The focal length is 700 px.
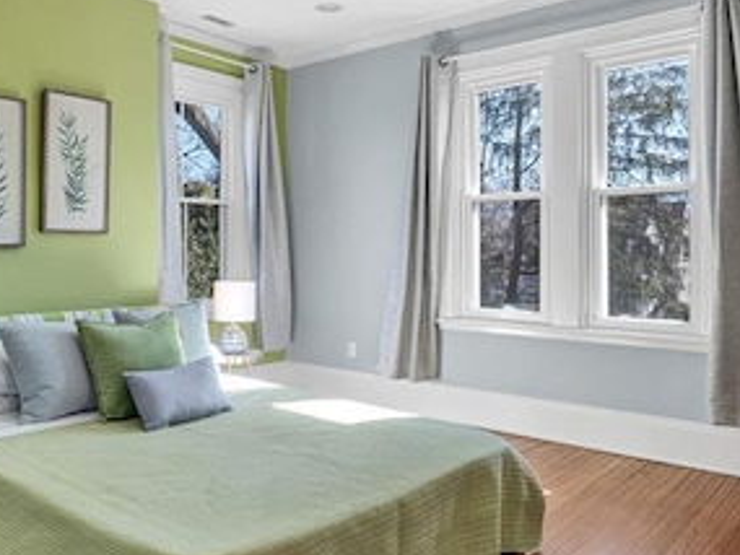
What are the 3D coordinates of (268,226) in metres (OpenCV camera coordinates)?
(-0.80, -0.39, 5.35)

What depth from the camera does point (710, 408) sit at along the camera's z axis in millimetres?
3891

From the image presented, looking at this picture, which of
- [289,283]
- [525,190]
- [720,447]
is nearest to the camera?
[720,447]

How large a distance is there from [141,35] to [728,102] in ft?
10.6

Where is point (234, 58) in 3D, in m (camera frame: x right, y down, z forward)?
(-1.04, -1.65, 5.22)

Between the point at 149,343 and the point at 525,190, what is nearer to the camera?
the point at 149,343

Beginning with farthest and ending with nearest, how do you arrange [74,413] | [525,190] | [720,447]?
[525,190], [720,447], [74,413]

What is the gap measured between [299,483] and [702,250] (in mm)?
2868

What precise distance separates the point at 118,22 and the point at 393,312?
103 inches

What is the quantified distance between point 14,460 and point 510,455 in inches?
70.9

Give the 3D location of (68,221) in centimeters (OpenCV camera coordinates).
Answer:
(-167, -31, 372)

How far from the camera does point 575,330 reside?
4.44m

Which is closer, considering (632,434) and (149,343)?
(149,343)

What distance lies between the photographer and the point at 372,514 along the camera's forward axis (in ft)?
6.70

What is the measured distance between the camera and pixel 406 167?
5.11 m

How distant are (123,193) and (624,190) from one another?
9.68 ft

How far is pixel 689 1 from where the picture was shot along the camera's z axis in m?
4.07

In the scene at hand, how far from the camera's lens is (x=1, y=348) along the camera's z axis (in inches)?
114

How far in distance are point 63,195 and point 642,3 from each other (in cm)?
343

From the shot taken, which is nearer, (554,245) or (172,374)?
(172,374)

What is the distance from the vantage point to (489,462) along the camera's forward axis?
102 inches

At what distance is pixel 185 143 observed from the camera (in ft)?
16.1

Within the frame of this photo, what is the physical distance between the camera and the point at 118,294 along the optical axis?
4051 millimetres
